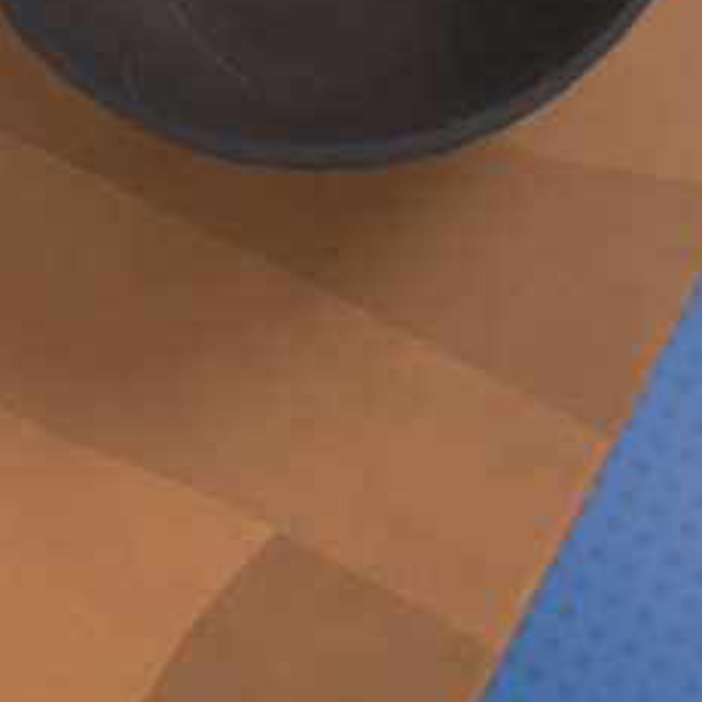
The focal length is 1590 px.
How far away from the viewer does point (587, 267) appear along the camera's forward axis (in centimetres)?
30.8

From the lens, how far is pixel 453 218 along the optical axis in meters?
0.311

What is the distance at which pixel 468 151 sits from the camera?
12.43 inches

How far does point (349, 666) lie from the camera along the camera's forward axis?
0.941 ft

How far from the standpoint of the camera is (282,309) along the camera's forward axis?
0.307m

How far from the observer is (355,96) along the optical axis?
31.5 cm

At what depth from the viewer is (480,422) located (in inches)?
11.78
